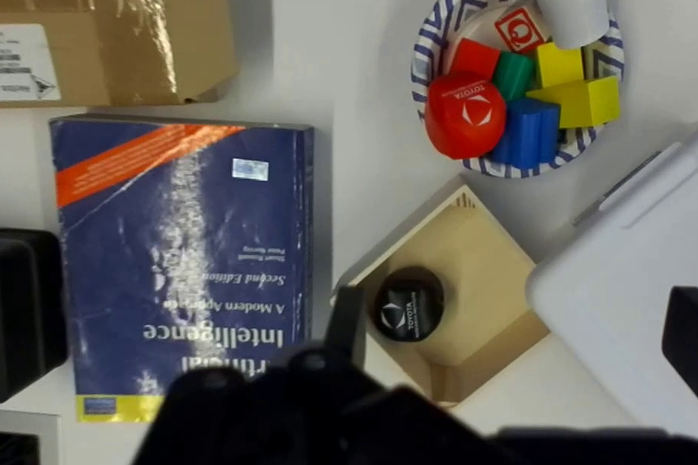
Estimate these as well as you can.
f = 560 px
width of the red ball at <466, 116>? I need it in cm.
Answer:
5.4 cm.
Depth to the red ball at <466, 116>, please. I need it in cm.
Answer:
36.8 cm.
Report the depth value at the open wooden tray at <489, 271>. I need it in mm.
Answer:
465 mm.
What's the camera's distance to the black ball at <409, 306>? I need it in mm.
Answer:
413 mm.
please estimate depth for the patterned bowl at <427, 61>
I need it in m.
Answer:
0.400 m.
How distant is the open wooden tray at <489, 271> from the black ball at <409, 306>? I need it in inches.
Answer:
3.4 in.
